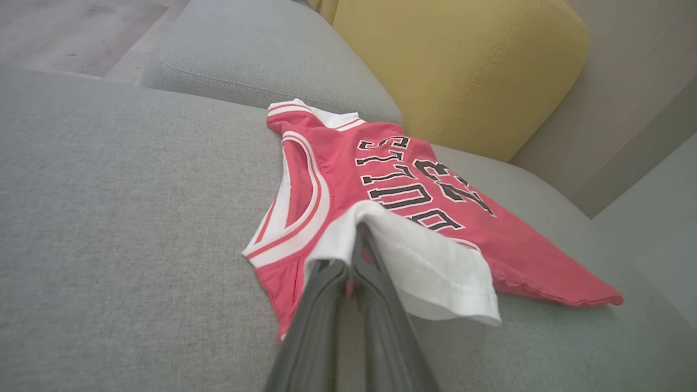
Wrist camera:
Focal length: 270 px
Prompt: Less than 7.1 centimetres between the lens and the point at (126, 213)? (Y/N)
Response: N.

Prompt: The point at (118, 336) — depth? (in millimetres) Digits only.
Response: 129

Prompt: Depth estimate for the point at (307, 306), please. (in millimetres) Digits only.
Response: 68

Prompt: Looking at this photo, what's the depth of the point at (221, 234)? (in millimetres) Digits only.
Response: 188

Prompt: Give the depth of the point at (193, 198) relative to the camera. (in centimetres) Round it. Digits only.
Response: 20

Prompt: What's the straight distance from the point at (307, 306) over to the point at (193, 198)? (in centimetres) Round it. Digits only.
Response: 17

